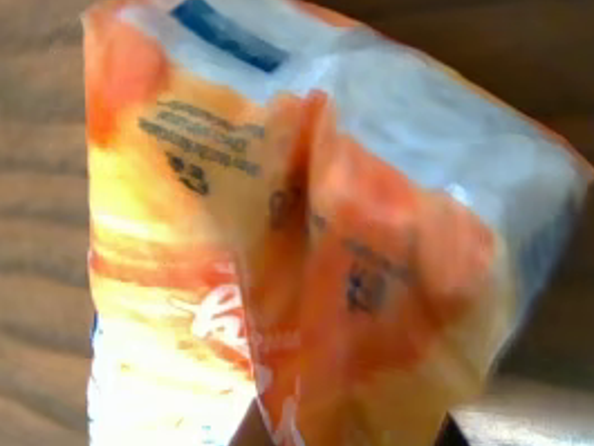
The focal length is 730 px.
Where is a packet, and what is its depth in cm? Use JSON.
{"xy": [332, 200], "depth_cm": 7.1}
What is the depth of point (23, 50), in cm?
12.5
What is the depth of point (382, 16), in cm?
9.1
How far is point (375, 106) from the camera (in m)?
0.073
